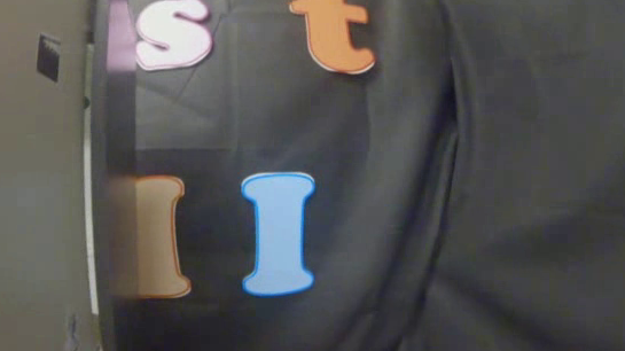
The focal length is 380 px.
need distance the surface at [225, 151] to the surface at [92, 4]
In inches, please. Just about 20.7 in.
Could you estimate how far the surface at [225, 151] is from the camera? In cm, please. Looks like 82.8 cm.
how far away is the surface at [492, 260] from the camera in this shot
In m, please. About 0.756 m from the camera.
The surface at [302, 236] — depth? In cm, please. The camera is 86.1 cm from the surface at [302, 236].
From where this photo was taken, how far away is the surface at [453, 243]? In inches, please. Somewhere near 34.5 in.
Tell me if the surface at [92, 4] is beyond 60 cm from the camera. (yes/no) No
